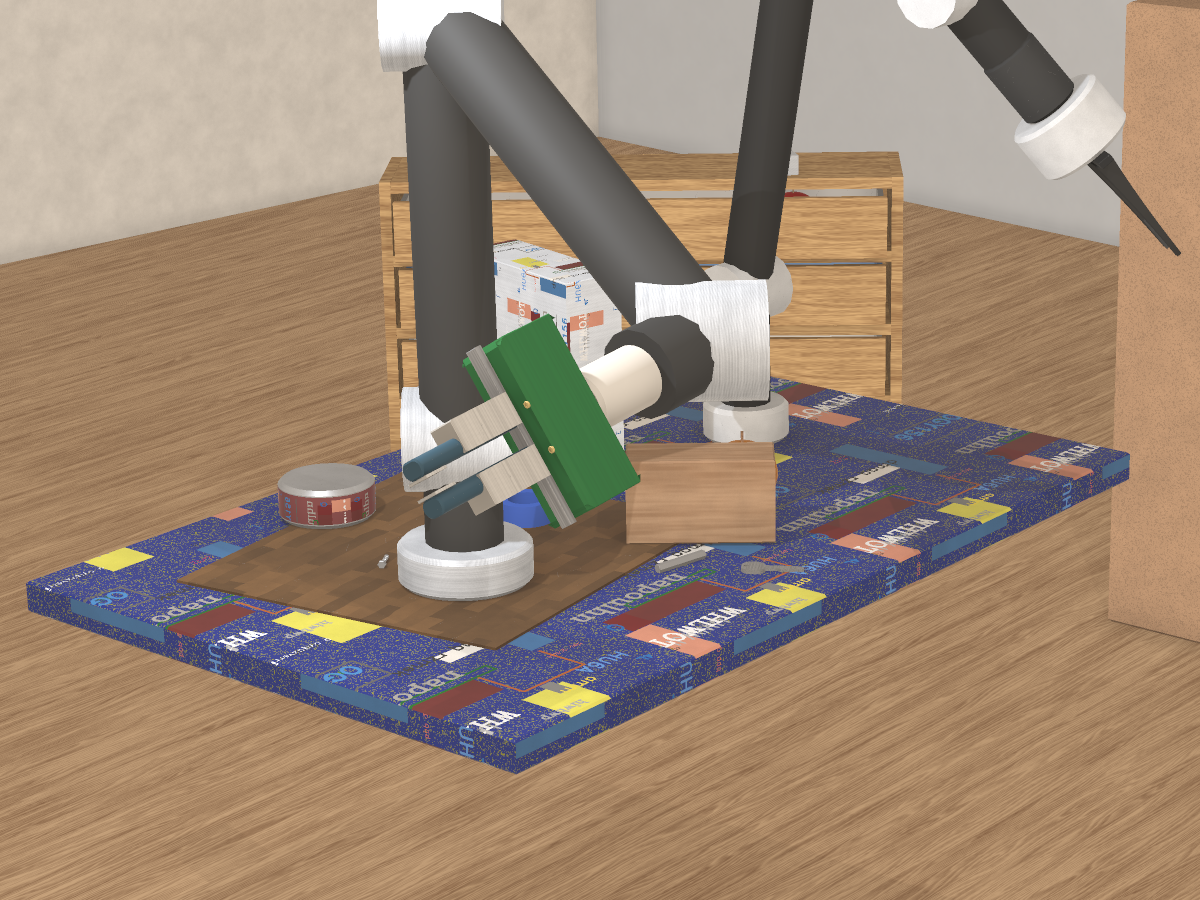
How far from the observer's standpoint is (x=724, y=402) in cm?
290.9

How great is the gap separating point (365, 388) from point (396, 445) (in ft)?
2.83

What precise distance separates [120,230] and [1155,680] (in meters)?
3.09

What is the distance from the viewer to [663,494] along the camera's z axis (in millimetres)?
2625

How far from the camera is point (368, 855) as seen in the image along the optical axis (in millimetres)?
3640

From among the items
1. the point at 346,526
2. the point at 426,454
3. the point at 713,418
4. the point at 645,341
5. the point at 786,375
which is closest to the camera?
the point at 426,454

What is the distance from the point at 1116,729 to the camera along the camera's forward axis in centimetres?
394.5

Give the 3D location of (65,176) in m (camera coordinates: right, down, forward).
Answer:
(-1.102, -0.564, 6.409)

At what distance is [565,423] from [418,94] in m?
0.42

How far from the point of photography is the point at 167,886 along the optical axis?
3.57m

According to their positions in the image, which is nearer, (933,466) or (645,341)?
(645,341)

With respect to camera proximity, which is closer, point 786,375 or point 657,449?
point 657,449

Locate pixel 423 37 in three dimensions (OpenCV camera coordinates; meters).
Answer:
(-0.133, -0.311, 2.343)

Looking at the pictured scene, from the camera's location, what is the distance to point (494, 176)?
450.6 centimetres

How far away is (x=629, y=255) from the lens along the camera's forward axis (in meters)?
2.21

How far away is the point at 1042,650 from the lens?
4207mm

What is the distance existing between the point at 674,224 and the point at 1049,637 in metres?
0.79

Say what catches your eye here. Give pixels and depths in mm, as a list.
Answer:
- block (701,493): 2624 mm
- key (764,567): 2575 mm
